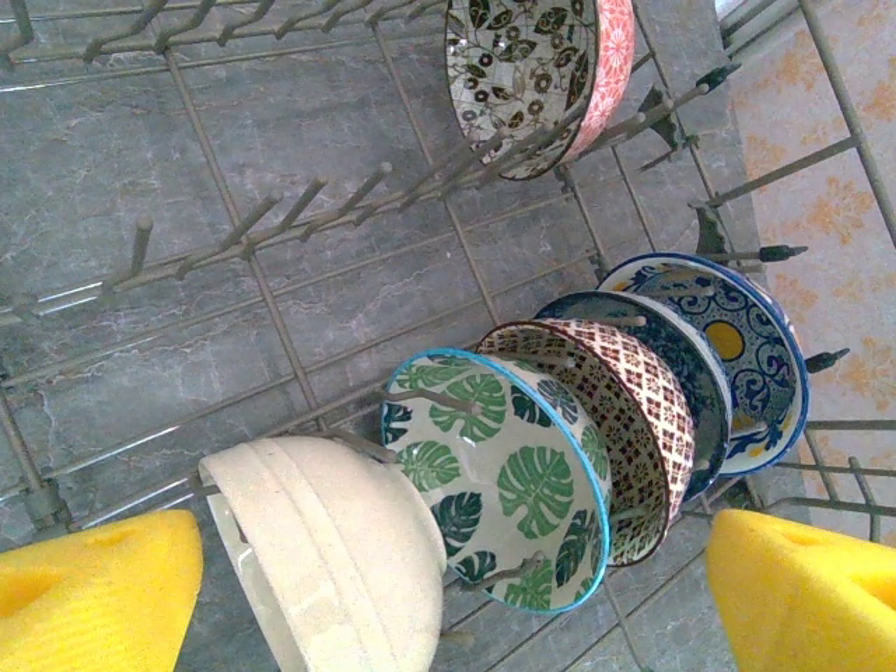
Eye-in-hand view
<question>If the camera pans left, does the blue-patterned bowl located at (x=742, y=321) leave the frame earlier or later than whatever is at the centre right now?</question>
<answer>Earlier</answer>
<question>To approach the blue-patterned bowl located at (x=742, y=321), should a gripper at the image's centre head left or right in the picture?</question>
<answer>Right</answer>
